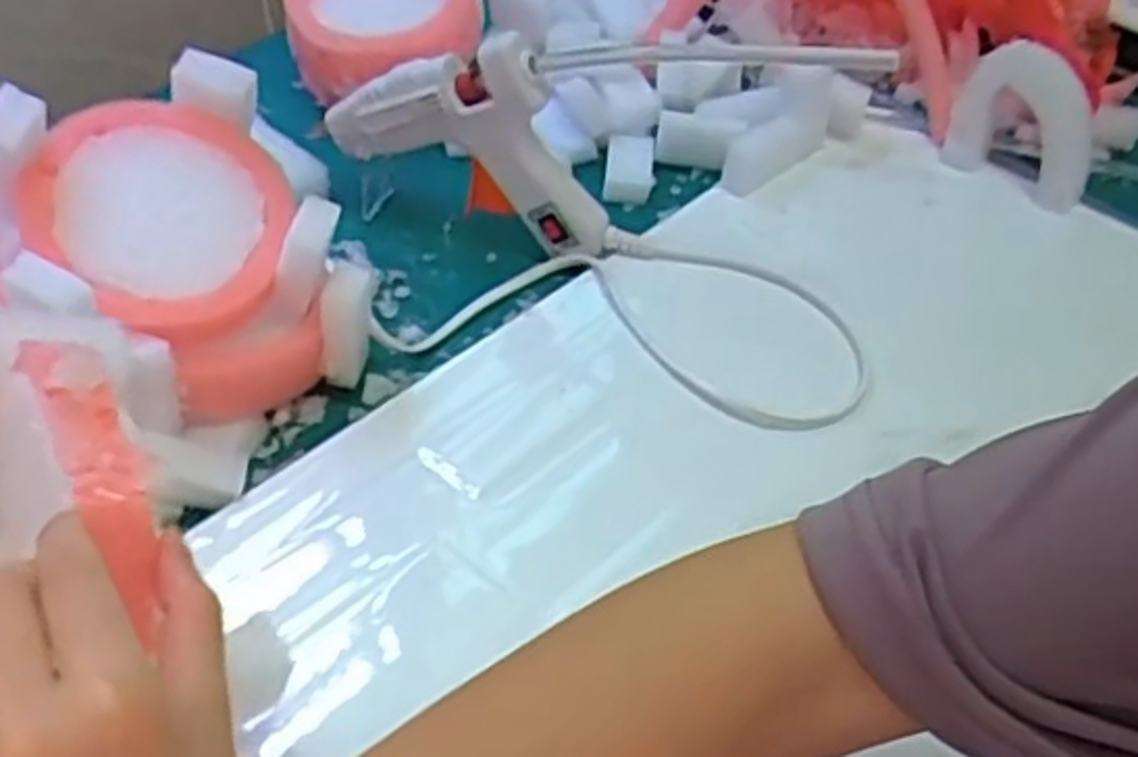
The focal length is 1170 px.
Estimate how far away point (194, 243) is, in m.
0.43
